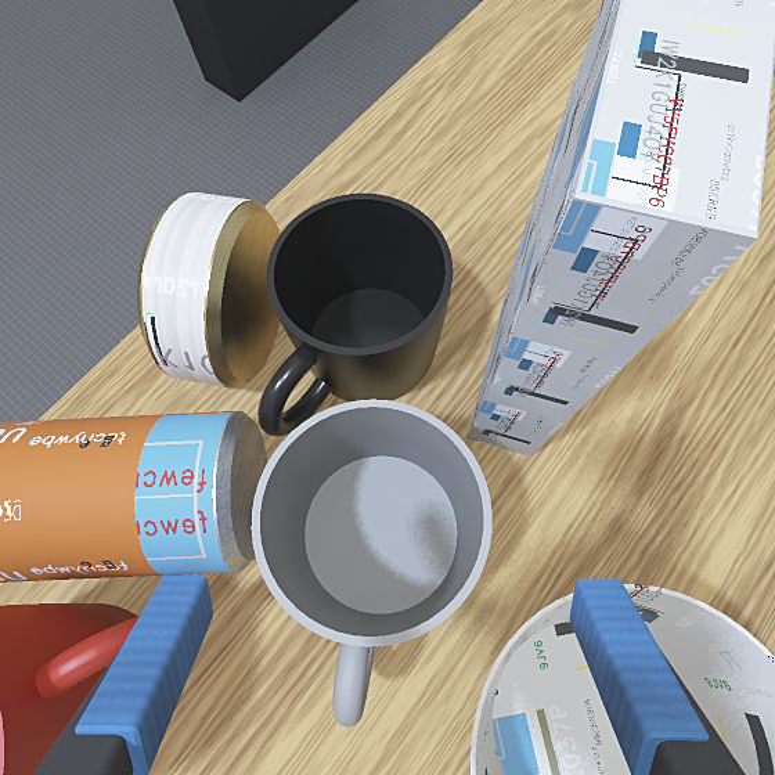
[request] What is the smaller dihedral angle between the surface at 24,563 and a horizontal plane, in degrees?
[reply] 57
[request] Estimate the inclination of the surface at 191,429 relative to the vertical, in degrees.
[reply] 53
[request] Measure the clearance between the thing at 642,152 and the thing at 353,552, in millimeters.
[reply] 21
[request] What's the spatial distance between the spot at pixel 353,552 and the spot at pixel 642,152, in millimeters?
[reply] 197
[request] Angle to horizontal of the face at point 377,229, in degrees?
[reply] 88
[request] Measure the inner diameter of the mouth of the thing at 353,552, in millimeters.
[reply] 75
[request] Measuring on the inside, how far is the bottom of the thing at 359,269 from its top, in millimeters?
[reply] 69
